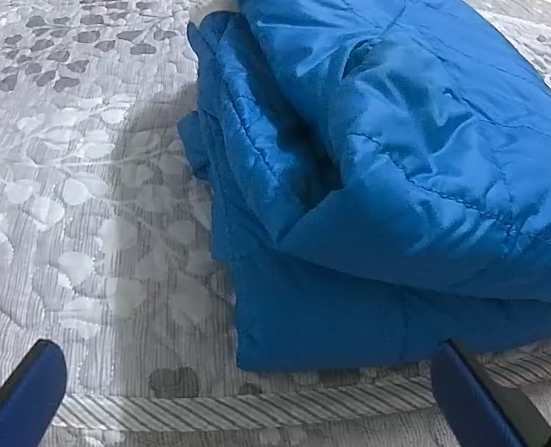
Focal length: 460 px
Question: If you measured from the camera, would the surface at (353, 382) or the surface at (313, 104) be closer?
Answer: surface at (313, 104)

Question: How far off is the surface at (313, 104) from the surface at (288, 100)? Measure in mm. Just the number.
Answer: 21

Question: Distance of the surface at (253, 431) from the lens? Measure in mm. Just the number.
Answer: 198

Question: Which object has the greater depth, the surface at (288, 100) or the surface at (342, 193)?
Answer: surface at (288, 100)

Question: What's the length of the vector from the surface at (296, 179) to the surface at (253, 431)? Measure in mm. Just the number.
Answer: 118

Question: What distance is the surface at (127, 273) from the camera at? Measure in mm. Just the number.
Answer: 242

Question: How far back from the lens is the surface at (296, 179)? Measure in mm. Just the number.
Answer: 168

